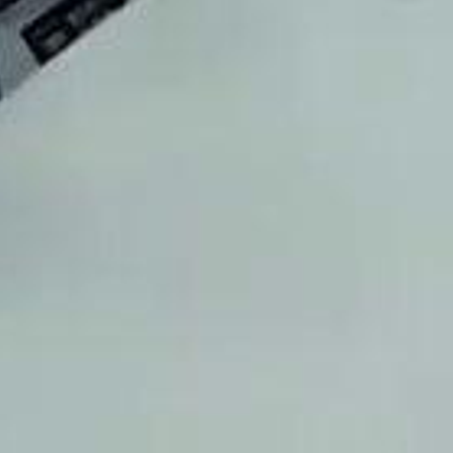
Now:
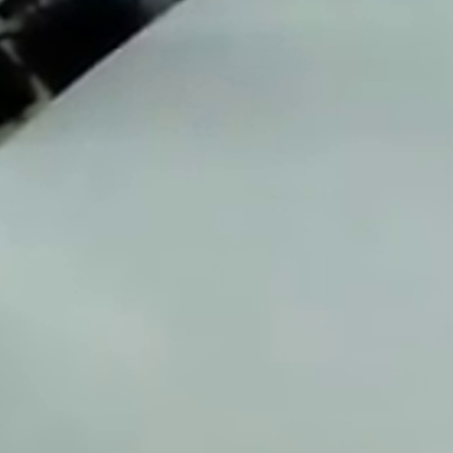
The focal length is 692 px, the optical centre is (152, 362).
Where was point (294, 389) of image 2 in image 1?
out of view
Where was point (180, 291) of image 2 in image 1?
out of view
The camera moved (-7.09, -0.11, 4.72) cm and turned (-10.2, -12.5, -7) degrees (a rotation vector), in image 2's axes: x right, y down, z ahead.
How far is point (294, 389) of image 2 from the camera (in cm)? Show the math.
Match in image 1: out of view, so can't triangulate
Depth by eye ≈ 20.1 cm
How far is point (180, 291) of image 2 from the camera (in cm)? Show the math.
Match in image 1: out of view, so can't triangulate
Depth by eye ≈ 26.6 cm
